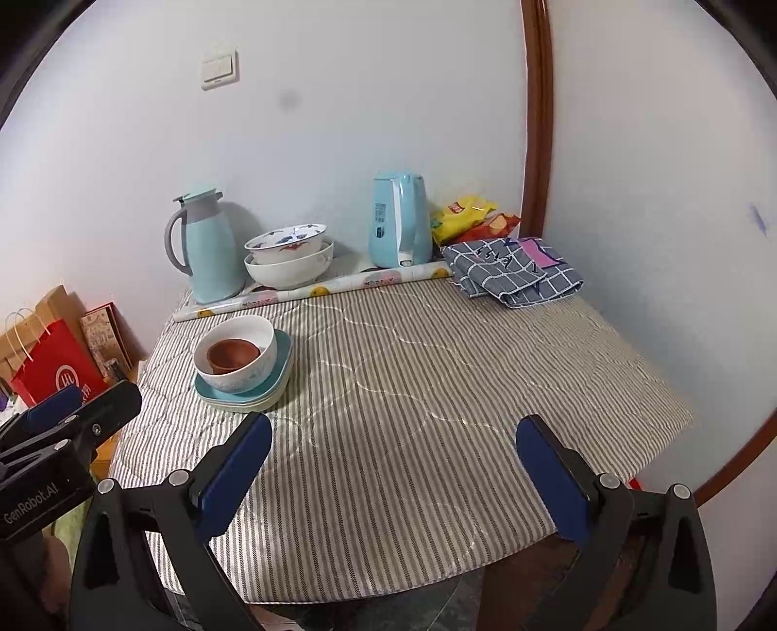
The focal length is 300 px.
The span of the blue kettle at pixel x=400, y=237 from edge to edge is 5 in.
Measured point to point, the blue kettle at pixel x=400, y=237 and the white bowl at pixel x=257, y=329 are 12 in apart.
For the blue kettle at pixel x=400, y=237 versus the white bowl at pixel x=257, y=329, the deeper object is the blue kettle.
